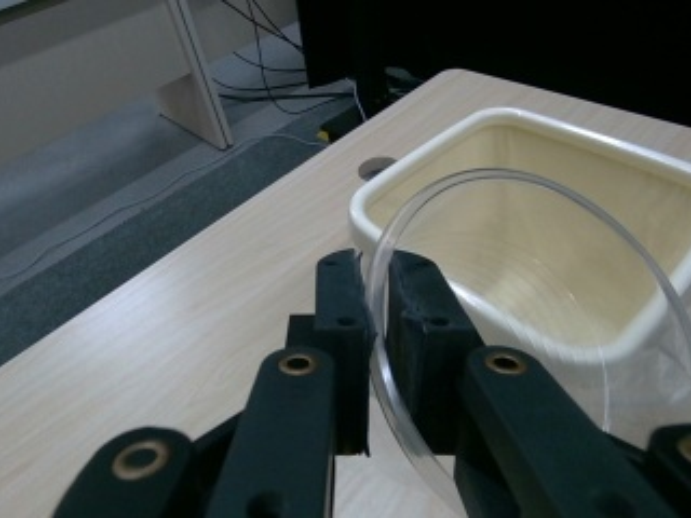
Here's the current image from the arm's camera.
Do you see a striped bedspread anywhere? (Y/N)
N
Is a cream square bin visible? (Y/N)
Y
